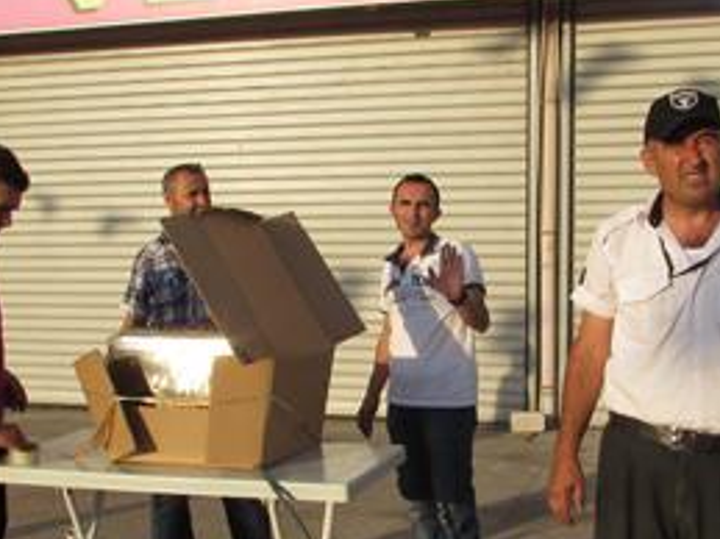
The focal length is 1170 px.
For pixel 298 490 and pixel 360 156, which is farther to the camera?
pixel 360 156

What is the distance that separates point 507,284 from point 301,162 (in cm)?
198

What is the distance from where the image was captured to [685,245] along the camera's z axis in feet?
9.80

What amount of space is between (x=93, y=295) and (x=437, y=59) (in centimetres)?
367

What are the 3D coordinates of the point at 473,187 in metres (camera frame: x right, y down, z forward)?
(0.89, -0.64, 9.23)

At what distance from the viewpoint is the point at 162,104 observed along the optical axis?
32.9ft

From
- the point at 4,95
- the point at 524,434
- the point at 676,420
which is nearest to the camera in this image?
the point at 676,420

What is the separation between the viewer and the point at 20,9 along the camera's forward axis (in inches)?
381

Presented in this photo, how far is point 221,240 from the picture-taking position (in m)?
3.76

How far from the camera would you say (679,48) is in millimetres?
8812

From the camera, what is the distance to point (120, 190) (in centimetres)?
1017

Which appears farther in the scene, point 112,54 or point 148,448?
point 112,54

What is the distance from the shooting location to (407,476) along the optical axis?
15.4 feet

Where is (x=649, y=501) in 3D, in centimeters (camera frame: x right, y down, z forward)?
(74, 59, 298)

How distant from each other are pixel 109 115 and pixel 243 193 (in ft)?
4.71

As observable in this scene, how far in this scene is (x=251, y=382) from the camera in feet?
11.8

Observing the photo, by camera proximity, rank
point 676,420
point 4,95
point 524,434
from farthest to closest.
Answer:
point 4,95 → point 524,434 → point 676,420

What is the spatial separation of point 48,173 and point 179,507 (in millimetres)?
6262

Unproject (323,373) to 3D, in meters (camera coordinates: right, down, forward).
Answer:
(-0.13, 0.36, 4.04)

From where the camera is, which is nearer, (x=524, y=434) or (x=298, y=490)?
(x=298, y=490)

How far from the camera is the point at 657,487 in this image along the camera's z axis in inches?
117

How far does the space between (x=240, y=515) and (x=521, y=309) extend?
15.7 feet

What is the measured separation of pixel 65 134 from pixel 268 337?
7.21m
